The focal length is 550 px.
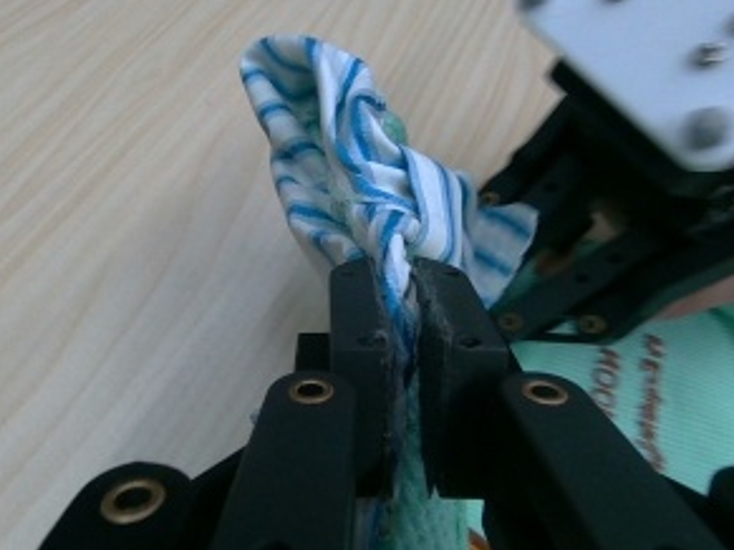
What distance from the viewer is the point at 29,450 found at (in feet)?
0.54

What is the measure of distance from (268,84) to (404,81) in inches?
6.48

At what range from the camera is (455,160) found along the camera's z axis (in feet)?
0.84

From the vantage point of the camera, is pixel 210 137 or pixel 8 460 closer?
pixel 8 460

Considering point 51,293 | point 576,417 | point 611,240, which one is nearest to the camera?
point 576,417

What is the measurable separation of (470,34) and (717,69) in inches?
8.54

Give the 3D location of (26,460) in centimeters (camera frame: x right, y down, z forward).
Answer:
(-10.5, 5.7, 16.4)

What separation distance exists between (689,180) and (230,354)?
0.486 feet

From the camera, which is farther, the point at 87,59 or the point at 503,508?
the point at 87,59

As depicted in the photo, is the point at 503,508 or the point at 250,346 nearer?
the point at 503,508

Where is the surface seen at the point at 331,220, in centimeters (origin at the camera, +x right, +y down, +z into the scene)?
(-0.8, -1.3, 12.8)

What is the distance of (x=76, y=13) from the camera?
26.6 cm

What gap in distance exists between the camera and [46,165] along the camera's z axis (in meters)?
0.22

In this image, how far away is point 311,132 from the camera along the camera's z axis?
0.429 ft

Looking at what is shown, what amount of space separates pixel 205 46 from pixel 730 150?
9.40 inches

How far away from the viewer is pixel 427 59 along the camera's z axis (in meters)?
0.29

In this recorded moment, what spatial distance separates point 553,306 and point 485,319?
0.08 m

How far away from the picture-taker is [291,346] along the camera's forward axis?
196 millimetres

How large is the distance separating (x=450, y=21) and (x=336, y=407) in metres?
0.29

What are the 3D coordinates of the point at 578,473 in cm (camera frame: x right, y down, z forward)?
(2.2, 2.0, 5.7)

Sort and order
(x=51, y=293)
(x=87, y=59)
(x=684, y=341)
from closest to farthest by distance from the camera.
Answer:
(x=51, y=293), (x=684, y=341), (x=87, y=59)

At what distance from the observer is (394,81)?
0.28 m

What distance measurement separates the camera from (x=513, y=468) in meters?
0.07
